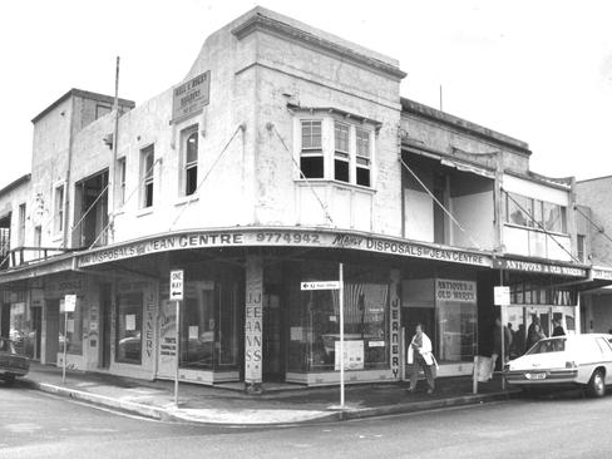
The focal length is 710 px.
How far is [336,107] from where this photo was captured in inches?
689

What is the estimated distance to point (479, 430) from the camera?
11208 mm

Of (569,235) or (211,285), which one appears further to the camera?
(569,235)

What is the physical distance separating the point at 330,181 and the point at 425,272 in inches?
207

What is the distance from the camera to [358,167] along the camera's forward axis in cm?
1754

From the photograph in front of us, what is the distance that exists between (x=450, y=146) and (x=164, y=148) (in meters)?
9.09

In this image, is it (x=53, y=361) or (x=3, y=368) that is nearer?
(x=3, y=368)

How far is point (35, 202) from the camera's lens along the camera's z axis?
27.5 meters

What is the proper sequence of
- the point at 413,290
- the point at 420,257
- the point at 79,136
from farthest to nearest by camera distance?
the point at 79,136, the point at 413,290, the point at 420,257

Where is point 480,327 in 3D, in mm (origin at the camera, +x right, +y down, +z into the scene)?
(5435, 3061, 22133)

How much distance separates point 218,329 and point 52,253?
11488 millimetres

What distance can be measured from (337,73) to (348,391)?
7830mm

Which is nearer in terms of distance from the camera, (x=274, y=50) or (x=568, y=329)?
(x=274, y=50)

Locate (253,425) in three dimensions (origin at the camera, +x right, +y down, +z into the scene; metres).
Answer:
(-0.91, 3.43, 12.34)

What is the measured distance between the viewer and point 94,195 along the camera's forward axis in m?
25.0

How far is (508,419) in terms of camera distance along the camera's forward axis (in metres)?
12.7

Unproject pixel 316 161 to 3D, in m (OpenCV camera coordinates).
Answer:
(0.25, -1.63, 16.83)

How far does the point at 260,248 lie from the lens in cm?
1602

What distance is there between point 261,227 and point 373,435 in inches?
198

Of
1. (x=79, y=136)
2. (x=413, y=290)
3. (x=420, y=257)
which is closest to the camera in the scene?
(x=420, y=257)

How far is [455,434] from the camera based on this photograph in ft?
35.5

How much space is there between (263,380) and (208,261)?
3308 millimetres

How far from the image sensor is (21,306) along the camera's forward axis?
28710 millimetres
